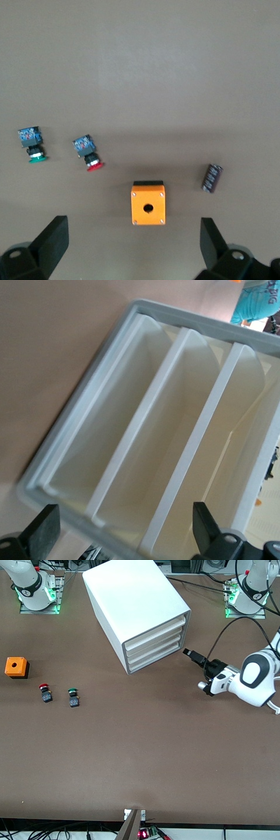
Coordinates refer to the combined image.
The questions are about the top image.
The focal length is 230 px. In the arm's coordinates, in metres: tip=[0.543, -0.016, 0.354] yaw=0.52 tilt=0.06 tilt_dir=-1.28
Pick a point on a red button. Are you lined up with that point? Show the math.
Red button: pixel (88, 154)
Where the gripper would land: (147, 140)
Error right in the image: about -0.128 m
Error up in the image: about -0.027 m
Image right, in the arm's axes = (cos(yaw), sin(yaw)) = (cos(0.52), sin(0.52)) = (0.868, 0.497)
Image up, in the arm's axes = (-sin(yaw), cos(yaw)) = (-0.497, 0.868)
Move = error right * image right + error up * image up = -0.128 * (0.868, 0.497) + (-0.027) * (-0.497, 0.868) = (-0.098, -0.087) m
New position = tip + move = (0.543, -0.016) + (-0.098, -0.087) = (0.445, -0.103) m
Distance to move = sqrt((-0.098)^2 + (-0.087)^2) = 0.131 m
Lined up (within 0.02 m)? 0.131 >= 0.02, so no
